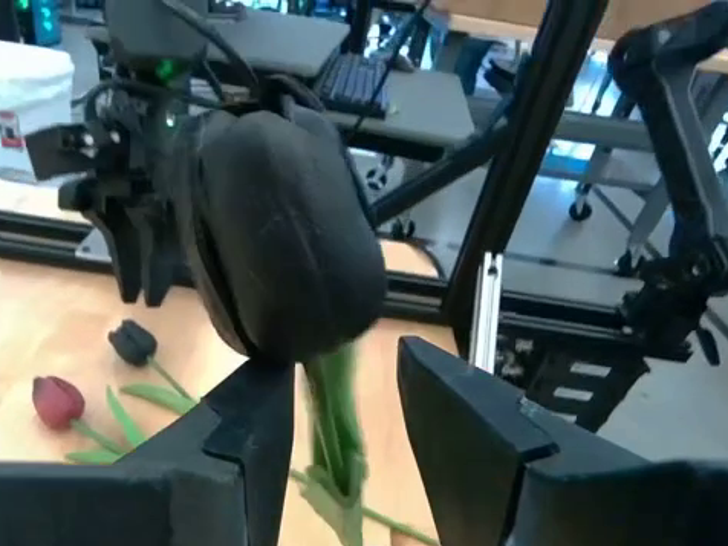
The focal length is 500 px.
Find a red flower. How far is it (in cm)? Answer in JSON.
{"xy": [58, 399], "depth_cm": 39.8}
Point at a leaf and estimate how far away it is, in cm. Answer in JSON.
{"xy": [130, 429], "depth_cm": 42.1}
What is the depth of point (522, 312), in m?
0.595
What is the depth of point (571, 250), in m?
2.335
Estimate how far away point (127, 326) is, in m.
0.481
